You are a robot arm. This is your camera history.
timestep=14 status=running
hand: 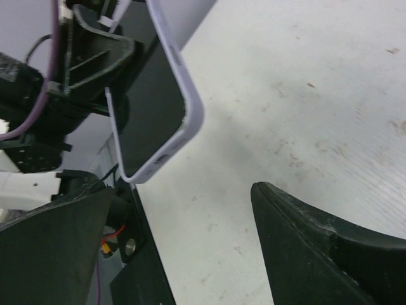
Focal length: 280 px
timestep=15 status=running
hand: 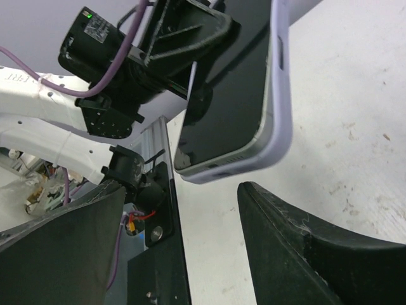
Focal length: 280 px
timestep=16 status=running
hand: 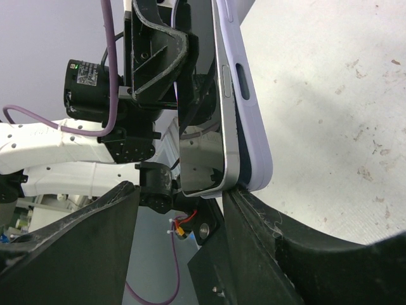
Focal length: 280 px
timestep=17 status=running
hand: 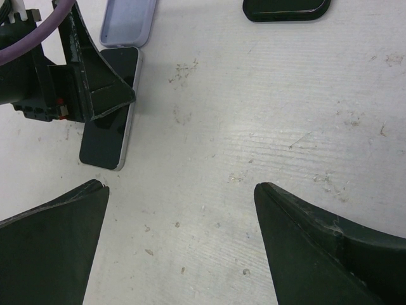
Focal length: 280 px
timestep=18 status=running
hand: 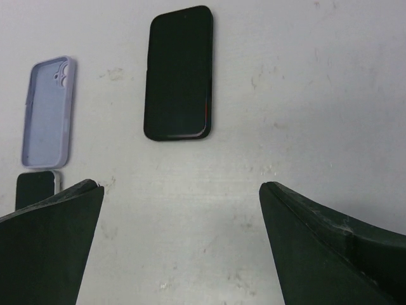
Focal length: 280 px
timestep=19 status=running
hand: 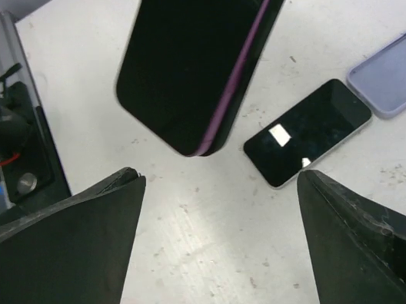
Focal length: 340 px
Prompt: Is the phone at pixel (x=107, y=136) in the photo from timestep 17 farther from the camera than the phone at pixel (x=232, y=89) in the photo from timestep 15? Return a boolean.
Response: true

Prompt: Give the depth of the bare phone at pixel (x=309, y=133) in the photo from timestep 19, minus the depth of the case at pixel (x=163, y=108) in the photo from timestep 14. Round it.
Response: 23 cm

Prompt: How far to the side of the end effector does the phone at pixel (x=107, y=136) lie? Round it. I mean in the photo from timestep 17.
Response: left by 9 cm

